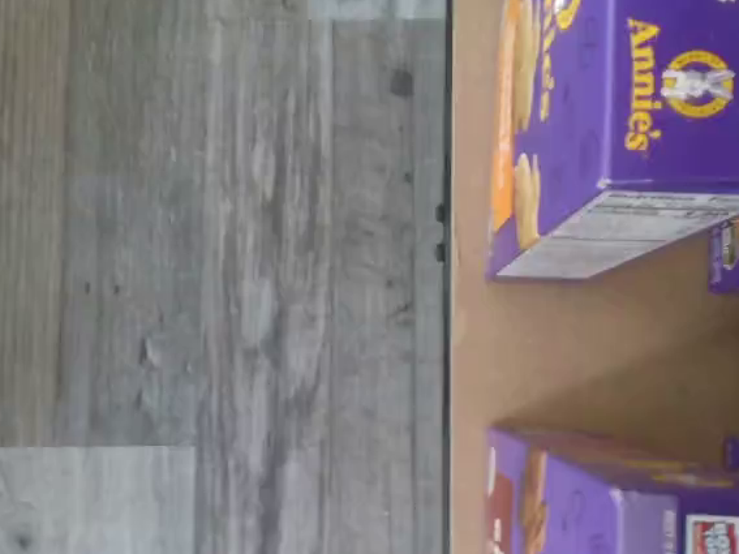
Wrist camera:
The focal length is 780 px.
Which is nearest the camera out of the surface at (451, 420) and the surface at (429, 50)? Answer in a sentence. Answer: Out of the surface at (451, 420) and the surface at (429, 50), closest to the camera is the surface at (451, 420).
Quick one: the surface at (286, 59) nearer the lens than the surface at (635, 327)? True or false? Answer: false
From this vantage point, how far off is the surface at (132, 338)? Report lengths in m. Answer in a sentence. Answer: Along the camera's viewing axis, the surface at (132, 338) is 0.447 m out.
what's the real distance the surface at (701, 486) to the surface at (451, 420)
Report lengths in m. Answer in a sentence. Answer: The segment joining the surface at (701, 486) and the surface at (451, 420) has a length of 0.197 m.
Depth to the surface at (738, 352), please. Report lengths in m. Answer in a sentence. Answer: The depth at the surface at (738, 352) is 0.372 m.
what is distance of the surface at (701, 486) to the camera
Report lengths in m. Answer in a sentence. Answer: Along the camera's viewing axis, the surface at (701, 486) is 0.185 m out.
